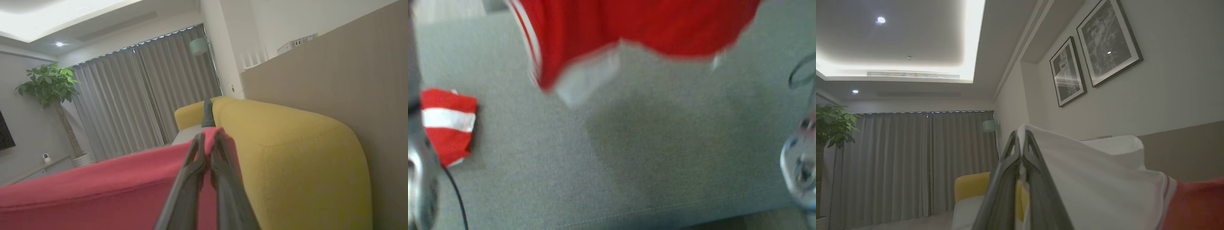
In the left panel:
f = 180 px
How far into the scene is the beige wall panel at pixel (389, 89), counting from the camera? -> 365 mm from the camera.
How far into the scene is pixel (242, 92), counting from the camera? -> 1848 mm from the camera.
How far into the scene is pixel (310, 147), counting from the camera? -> 424 mm from the camera.
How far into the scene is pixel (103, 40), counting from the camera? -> 3557 mm from the camera.
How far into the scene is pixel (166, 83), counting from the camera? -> 3700 mm from the camera.
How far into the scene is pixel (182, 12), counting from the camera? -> 3483 mm from the camera.
